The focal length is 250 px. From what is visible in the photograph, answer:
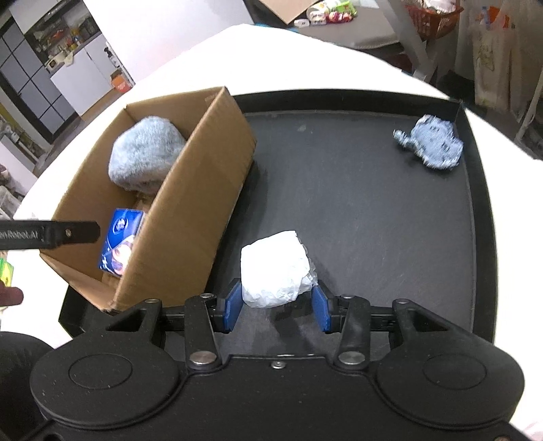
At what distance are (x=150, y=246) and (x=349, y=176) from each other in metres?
0.19

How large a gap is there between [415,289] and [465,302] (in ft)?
0.15

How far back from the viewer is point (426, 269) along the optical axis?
17.7 centimetres

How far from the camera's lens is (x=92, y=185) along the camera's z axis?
226 mm

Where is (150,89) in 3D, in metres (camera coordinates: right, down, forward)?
(-0.335, -0.352, 0.534)

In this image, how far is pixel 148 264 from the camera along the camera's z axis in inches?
5.76

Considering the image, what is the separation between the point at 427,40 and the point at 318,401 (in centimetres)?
69.8

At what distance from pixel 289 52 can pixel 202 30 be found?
52.97 inches

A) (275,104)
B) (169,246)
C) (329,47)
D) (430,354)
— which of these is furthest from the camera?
(329,47)

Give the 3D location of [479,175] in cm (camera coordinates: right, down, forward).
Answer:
(18.5, -4.5, 17.5)

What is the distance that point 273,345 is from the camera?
180mm

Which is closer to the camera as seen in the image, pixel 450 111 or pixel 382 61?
pixel 450 111

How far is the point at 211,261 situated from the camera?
208 millimetres

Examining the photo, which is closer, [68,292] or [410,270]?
[410,270]

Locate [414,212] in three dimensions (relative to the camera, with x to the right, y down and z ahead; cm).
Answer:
(12.1, -1.0, 20.3)

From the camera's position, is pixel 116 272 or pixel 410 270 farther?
pixel 116 272

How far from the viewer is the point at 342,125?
0.896ft

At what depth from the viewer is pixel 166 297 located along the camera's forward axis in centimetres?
16.4

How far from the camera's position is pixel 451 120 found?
230 mm

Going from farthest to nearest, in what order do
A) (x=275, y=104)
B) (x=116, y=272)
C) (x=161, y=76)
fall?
(x=161, y=76)
(x=275, y=104)
(x=116, y=272)

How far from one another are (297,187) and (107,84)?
2.90m

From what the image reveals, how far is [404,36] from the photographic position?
40.5 cm

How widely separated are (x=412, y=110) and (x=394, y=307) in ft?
0.84
